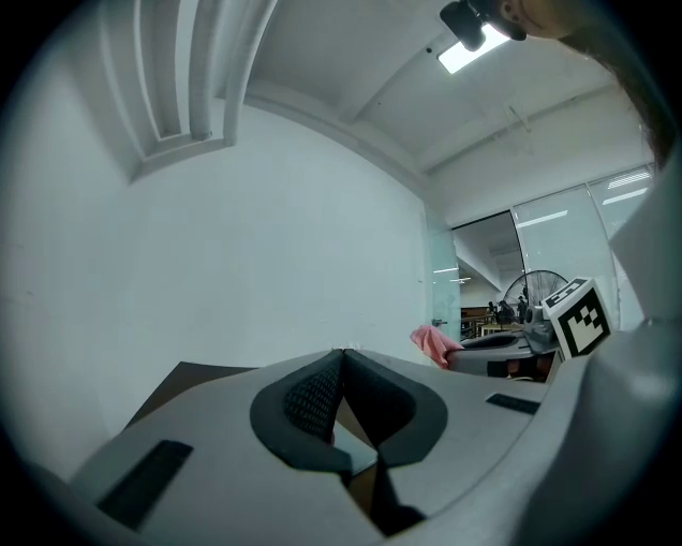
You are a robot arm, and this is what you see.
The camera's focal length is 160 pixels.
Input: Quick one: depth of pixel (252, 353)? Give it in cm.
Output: 73.4cm
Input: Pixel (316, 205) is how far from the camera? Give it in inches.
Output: 43.6in
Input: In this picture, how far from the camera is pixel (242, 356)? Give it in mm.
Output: 704mm
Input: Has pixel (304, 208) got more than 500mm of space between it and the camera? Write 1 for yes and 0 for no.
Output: 1
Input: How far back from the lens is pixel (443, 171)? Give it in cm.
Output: 250.6cm
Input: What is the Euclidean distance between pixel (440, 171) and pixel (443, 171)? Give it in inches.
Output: 2.7in
